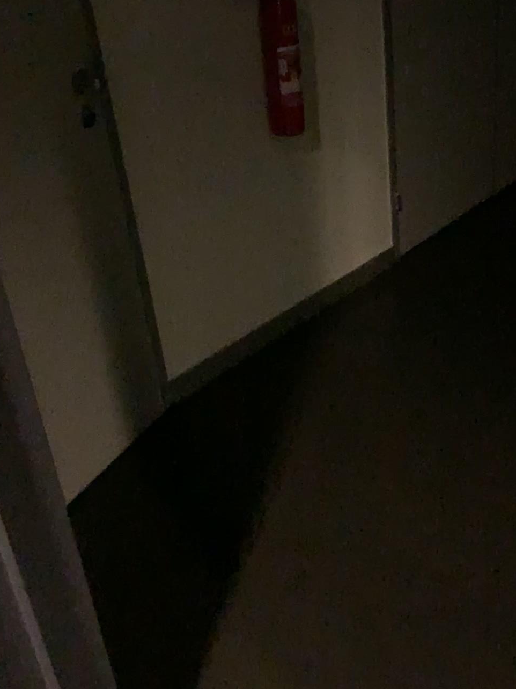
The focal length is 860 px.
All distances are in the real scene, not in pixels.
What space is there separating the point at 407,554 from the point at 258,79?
4.54 feet

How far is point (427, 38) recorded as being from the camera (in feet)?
9.77

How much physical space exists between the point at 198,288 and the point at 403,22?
1.19 m

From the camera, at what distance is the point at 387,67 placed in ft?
9.41

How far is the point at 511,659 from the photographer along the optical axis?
1.74 metres

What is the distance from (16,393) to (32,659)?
1.26ft

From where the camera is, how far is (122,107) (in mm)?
2144

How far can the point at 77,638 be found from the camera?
1.32 metres

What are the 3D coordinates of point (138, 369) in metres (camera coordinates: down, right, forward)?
(0.07, -0.34, 2.43)

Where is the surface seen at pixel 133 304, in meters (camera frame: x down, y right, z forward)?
(-0.11, -0.34, 2.38)

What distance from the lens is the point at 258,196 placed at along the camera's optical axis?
263 centimetres

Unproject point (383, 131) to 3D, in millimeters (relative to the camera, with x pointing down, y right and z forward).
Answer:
(-746, 439, 2965)

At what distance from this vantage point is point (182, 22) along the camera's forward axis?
220 centimetres

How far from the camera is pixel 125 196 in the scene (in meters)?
2.25

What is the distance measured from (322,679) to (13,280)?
3.53ft

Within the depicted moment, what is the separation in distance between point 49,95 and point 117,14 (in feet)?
0.93

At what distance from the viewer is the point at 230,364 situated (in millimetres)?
2736

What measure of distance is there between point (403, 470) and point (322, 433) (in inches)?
10.6
